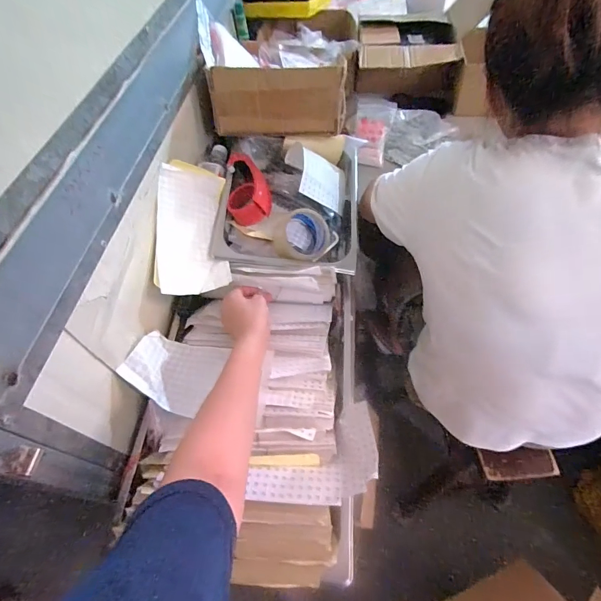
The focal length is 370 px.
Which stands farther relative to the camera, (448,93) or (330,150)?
(448,93)

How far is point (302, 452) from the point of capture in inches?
20.10

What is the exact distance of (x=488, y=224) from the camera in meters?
0.47

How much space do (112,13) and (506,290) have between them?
616 millimetres

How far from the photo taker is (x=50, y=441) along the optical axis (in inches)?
15.59

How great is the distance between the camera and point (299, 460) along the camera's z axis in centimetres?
50.0

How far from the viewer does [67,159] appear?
397 millimetres

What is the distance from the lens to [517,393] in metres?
0.55

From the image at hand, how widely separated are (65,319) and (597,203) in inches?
24.65

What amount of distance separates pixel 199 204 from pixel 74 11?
301 mm

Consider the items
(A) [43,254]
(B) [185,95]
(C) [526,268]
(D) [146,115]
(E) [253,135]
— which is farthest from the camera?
(E) [253,135]

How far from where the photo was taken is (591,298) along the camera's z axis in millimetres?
447

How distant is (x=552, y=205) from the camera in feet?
1.46

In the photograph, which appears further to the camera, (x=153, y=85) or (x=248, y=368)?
(x=153, y=85)

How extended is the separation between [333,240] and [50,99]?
46.4 cm

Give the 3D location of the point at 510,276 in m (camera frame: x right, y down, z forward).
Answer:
(0.272, -0.031, 0.474)

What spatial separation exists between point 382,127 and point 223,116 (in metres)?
0.38

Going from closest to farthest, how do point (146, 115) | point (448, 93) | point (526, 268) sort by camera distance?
point (526, 268)
point (146, 115)
point (448, 93)

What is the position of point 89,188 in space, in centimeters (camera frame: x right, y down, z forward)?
(-24.7, -13.1, 42.9)

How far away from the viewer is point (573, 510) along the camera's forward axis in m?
1.10

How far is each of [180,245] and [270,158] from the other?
291 mm

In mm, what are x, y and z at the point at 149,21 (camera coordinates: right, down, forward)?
(-221, -409, 536)

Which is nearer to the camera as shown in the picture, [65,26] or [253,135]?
[65,26]
